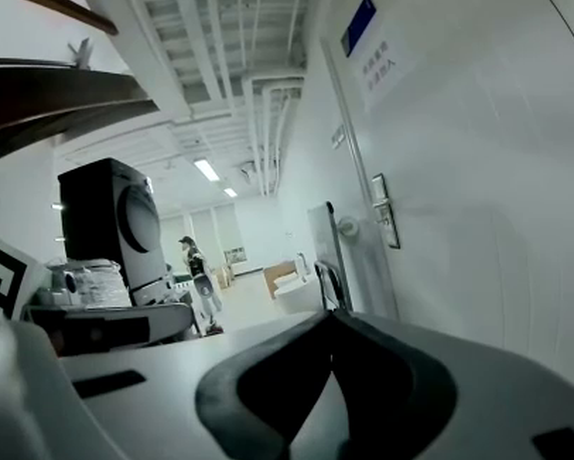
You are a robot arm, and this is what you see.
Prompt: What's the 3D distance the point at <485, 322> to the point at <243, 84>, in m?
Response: 2.05 meters.

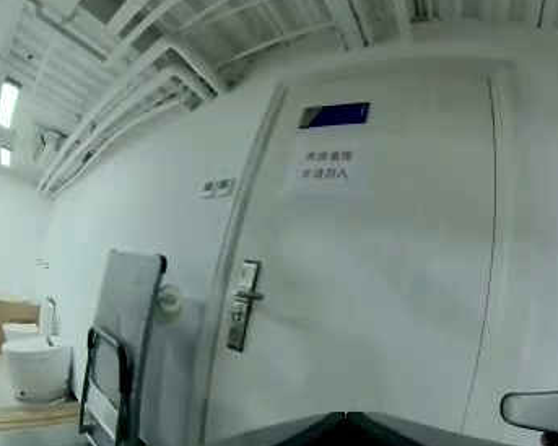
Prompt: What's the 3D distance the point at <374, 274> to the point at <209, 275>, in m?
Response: 0.71 meters.

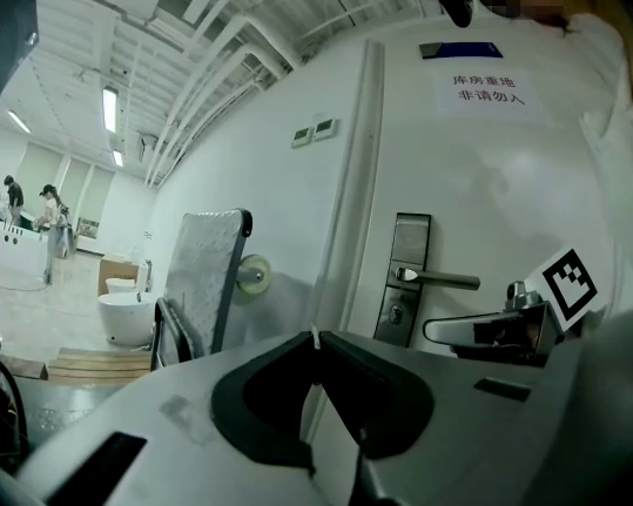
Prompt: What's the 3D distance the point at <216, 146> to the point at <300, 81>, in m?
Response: 0.96 meters.

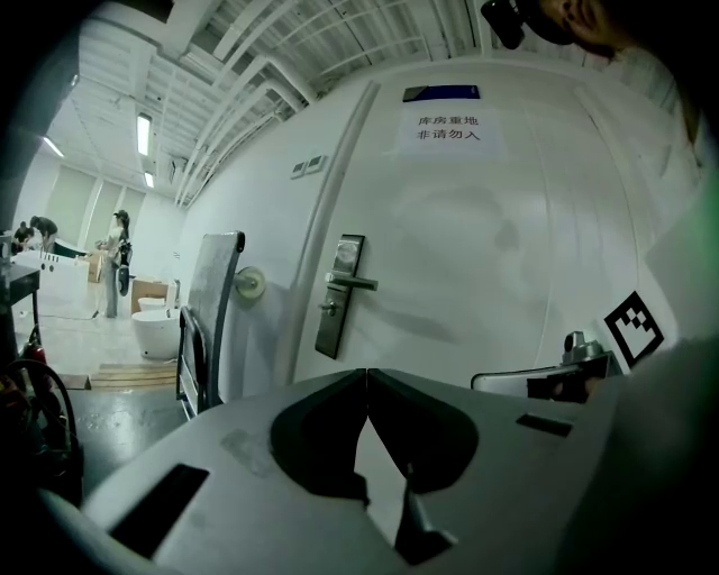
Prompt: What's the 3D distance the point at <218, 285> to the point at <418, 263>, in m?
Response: 0.64 meters.

